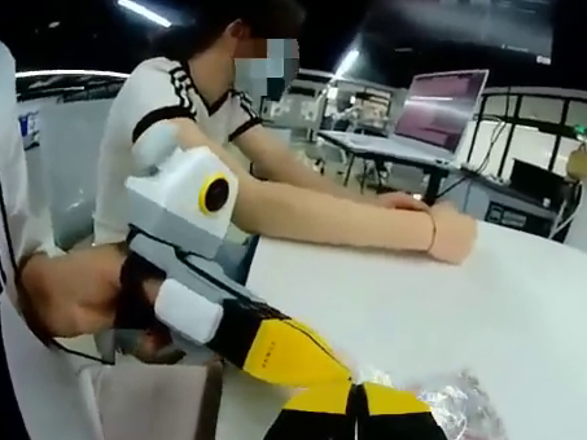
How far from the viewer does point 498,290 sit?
0.288 metres

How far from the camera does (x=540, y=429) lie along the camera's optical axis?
3.64 inches

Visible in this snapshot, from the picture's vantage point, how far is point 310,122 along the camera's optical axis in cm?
493.2

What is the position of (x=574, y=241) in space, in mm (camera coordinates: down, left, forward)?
(83, -2508, 1492)

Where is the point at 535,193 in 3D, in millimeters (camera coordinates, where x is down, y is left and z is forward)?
(-386, -2457, 2015)

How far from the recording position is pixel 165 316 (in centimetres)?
12.6

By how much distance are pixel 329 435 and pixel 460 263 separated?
1.244 feet

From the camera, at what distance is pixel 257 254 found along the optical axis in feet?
1.026

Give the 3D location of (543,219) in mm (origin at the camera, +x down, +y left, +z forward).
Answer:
(-98, -2225, 1718)

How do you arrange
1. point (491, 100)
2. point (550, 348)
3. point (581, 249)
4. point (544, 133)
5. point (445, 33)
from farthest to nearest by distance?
point (491, 100) → point (544, 133) → point (581, 249) → point (445, 33) → point (550, 348)

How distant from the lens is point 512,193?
5.742ft

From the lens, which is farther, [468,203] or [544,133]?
[544,133]

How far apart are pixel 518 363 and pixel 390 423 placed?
0.215m

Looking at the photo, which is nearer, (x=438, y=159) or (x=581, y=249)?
(x=438, y=159)

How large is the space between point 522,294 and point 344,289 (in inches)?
11.09

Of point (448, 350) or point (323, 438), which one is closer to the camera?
point (323, 438)

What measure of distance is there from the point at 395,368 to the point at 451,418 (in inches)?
2.32

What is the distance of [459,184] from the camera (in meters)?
2.136

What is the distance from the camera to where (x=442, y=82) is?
589mm

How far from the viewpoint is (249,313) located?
12.9cm

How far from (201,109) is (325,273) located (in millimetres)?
362

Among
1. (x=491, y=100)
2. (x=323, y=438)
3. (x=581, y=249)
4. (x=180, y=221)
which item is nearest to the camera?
(x=323, y=438)

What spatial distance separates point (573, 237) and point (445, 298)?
2.656 m
